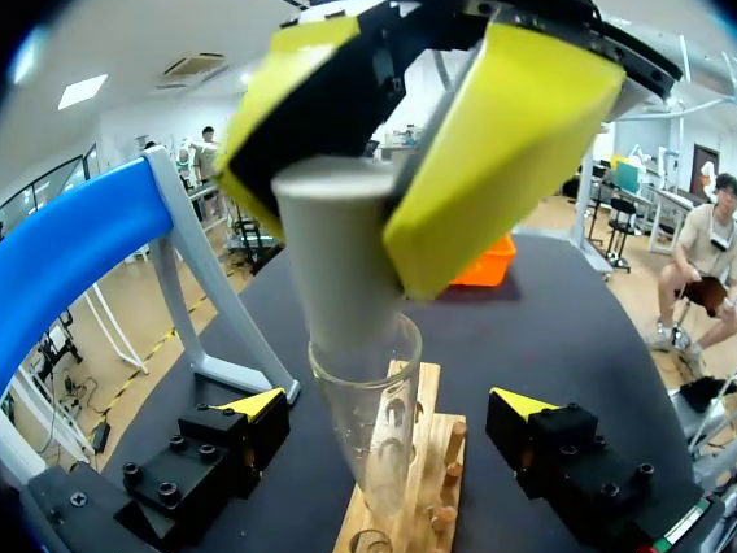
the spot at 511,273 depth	0.447 metres
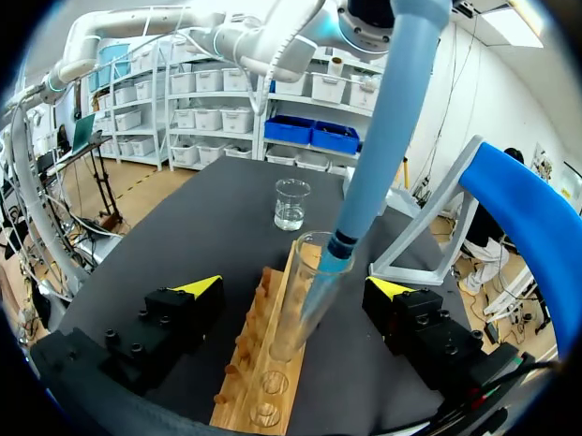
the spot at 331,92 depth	1.327 metres
